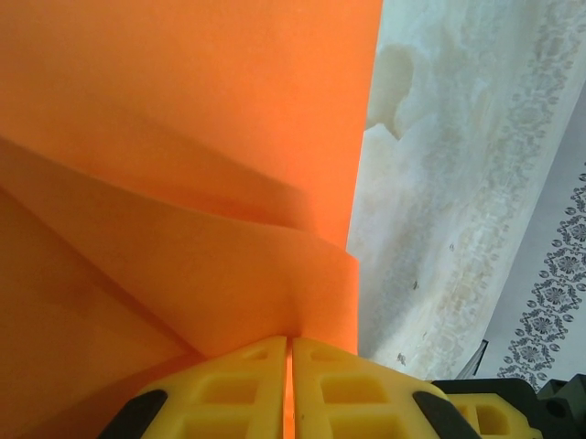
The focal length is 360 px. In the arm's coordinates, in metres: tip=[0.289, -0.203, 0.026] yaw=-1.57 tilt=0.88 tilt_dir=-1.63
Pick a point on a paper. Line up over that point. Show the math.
Paper: at (183, 137)
Going straight down, the gripper lands at: (253, 329)
Offset right in the picture ≈ -0.013 m
Offset up in the picture ≈ 0.057 m
Picture right, in the arm's axes = (cos(yaw), sin(yaw)) = (cos(-1.57), sin(-1.57)) = (0.001, -1.000)
Picture up, in the arm's axes = (-sin(yaw), cos(yaw)) = (1.000, 0.001)
Move = offset right × picture right + offset up × picture up = -0.013 × (0.001, -1.000) + 0.057 × (1.000, 0.001) = (0.057, 0.013) m
Goal = tip + move = (0.289, -0.203) + (0.057, 0.013) = (0.346, -0.190) m
Length of the move = √(0.057² + 0.013²) = 0.058 m
Lined up before moving (within 0.02 m)? 0.058 ≥ 0.02, so no
